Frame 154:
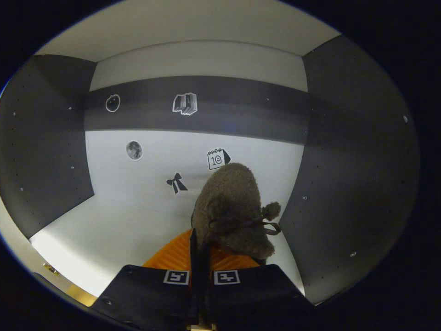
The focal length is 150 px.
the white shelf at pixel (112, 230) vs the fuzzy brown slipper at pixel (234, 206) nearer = fuzzy brown slipper
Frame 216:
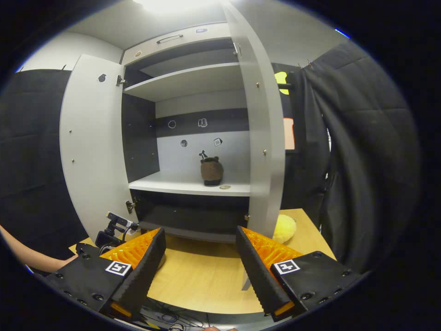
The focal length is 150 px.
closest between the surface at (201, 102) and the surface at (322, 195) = surface at (201, 102)
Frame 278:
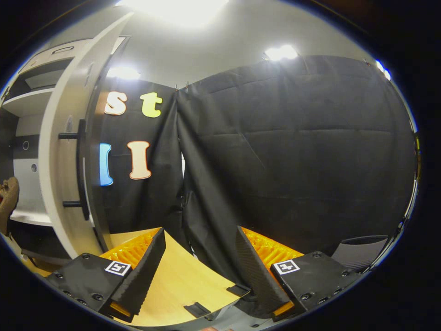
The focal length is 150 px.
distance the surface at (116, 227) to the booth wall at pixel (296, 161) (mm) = 1152
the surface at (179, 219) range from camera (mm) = 1030
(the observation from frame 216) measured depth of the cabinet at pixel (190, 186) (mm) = 468
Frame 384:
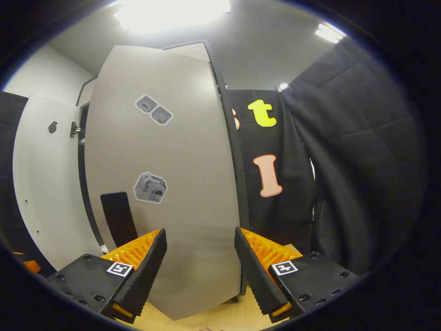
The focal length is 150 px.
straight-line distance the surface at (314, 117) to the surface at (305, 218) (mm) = 749
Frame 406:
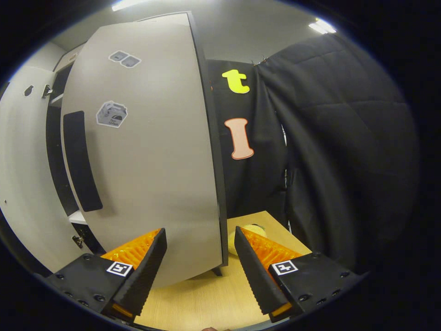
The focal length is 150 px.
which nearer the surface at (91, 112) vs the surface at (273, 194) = surface at (91, 112)
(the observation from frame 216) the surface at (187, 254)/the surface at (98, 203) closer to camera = surface at (98, 203)
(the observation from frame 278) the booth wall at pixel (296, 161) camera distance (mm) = 597
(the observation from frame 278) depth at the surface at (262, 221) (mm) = 685
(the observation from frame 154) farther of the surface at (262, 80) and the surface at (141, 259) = surface at (262, 80)
